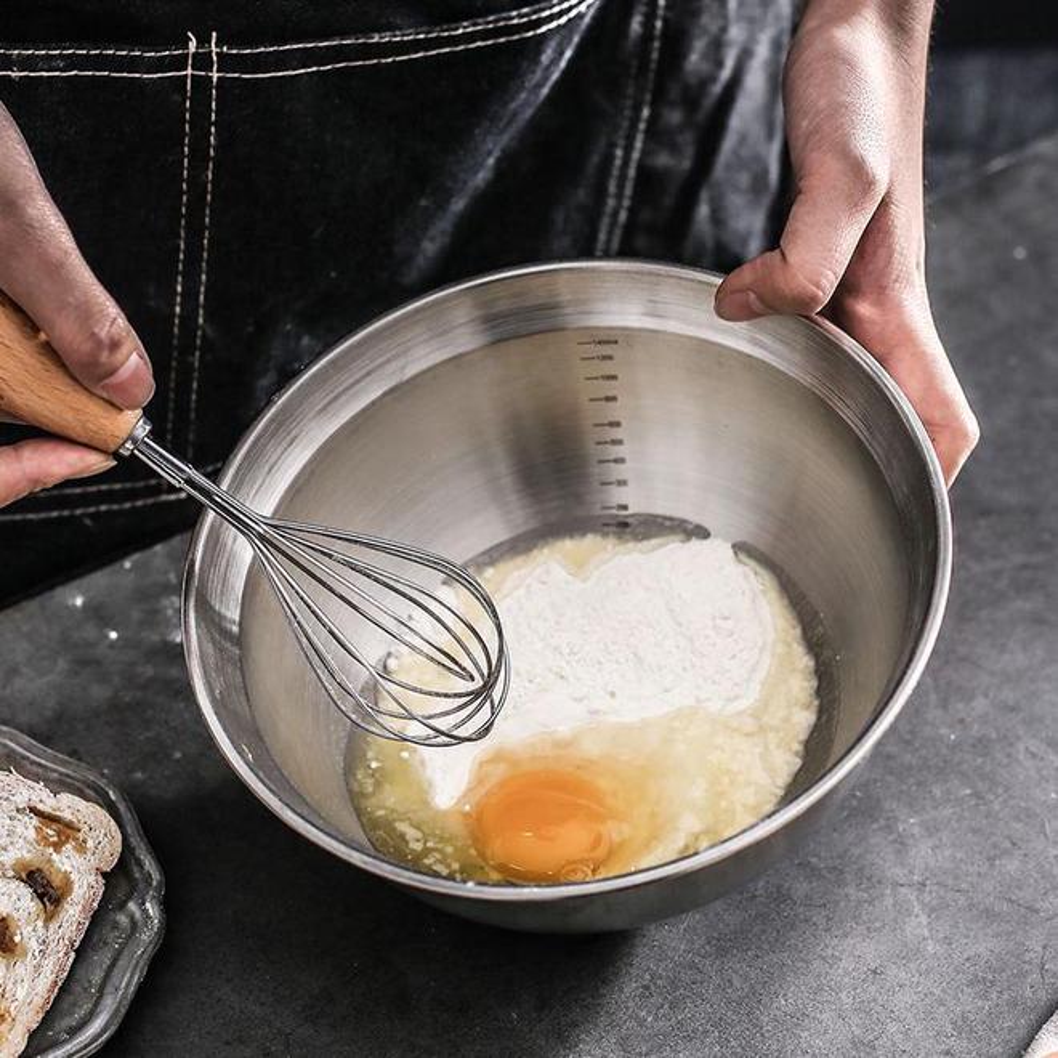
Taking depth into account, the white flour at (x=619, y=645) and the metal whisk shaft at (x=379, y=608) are 3.3 in apart.
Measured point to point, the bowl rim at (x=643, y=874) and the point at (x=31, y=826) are 8.2 in apart.
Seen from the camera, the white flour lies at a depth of 27.8 in.
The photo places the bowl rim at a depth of 22.2 in.
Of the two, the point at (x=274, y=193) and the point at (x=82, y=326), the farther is the point at (x=274, y=193).
